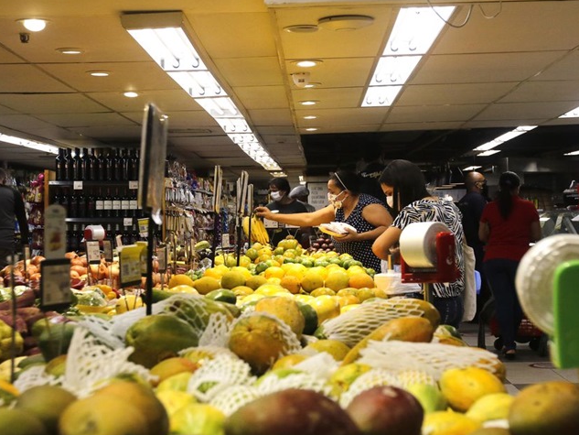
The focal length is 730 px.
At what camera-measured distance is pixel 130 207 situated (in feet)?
31.7

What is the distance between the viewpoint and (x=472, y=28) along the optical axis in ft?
14.9

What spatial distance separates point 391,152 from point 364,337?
43.9 feet

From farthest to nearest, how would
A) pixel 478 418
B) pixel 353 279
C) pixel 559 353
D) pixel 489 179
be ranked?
pixel 489 179 > pixel 353 279 > pixel 478 418 > pixel 559 353

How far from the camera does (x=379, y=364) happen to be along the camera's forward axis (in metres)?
1.42

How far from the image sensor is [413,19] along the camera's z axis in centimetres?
447

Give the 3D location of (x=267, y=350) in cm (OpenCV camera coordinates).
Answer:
(-5, 29, 157)

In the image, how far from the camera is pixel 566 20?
4.33 m

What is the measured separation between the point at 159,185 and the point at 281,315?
18.4 inches

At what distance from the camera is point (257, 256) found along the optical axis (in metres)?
6.04

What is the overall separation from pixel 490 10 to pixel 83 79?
11.7 ft

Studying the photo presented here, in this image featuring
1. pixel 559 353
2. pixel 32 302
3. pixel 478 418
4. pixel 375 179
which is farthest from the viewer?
pixel 375 179

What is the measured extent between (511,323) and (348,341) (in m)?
5.29

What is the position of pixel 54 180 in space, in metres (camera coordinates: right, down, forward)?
(-3.12, -0.49, 9.70)

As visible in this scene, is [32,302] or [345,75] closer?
[32,302]

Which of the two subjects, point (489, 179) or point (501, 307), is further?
point (489, 179)

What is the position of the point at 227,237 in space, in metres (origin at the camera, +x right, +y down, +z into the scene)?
(-0.44, 0.14, 5.16)

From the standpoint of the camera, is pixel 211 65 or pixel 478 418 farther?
pixel 211 65

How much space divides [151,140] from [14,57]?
4.32 metres

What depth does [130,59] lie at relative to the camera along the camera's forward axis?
5.50 metres

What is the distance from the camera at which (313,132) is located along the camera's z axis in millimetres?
10250

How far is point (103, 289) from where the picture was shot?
3.56 metres

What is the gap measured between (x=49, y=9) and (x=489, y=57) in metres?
3.09
